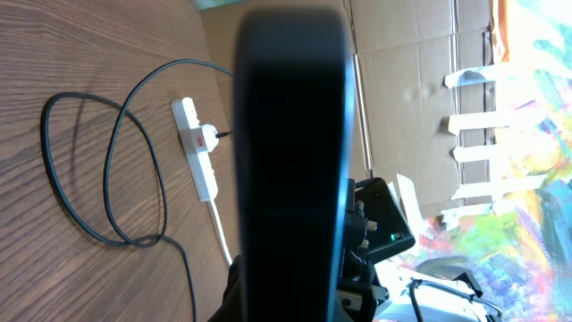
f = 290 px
Need depth of point (503,224) from the camera.
105.6 centimetres.
Next, the distance between point (57,33) and point (412,193).
103.1 centimetres.
Camera distance of point (18,45)?
24.7 centimetres.
Between point (18,45) and point (503,224), what's the distance?
134.8 centimetres.
